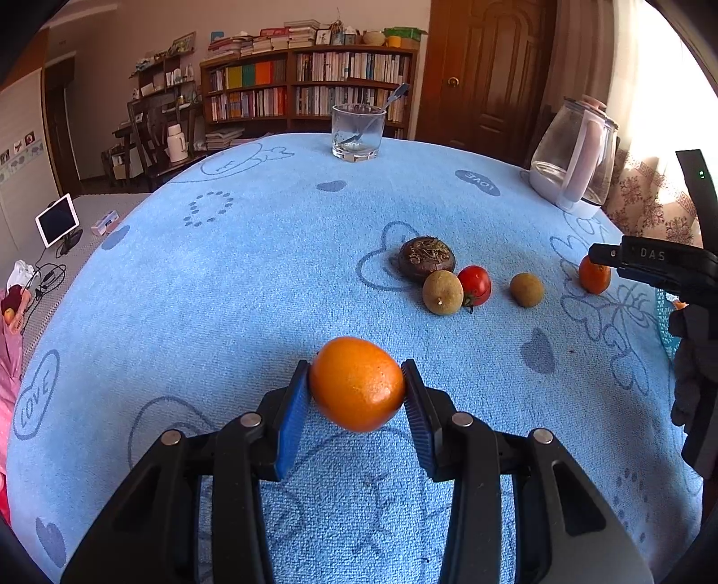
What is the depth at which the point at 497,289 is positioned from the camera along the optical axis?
0.20 metres

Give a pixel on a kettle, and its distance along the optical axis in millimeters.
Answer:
(572, 157), 267 millimeters

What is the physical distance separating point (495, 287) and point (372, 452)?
153mm

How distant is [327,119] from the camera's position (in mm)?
1589

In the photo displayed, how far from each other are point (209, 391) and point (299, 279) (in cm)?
9.4

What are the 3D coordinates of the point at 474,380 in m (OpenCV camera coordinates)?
(0.067, 0.048, 0.141)

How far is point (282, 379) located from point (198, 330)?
0.205ft

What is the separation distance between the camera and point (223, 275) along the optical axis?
17.8 cm

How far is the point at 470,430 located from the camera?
67 millimetres

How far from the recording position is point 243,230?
0.702 feet

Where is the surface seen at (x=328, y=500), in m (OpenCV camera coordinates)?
(-0.012, 0.087, 0.094)

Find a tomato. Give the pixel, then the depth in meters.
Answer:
(475, 284), 0.170 meters

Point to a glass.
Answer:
(358,133)

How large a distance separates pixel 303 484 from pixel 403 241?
0.622ft

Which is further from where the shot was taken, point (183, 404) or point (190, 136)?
point (190, 136)

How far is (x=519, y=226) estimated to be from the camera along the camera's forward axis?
26.4cm

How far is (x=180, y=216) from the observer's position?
220 millimetres

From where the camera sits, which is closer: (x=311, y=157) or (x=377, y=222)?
(x=377, y=222)

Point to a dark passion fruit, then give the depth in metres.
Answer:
[426,258], 0.184 metres

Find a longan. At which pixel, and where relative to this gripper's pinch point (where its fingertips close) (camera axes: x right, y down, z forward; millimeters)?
(442,292), offset (53, -37, 32)

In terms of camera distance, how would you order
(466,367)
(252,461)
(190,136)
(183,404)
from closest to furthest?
(252,461), (183,404), (466,367), (190,136)

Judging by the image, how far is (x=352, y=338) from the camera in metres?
0.11
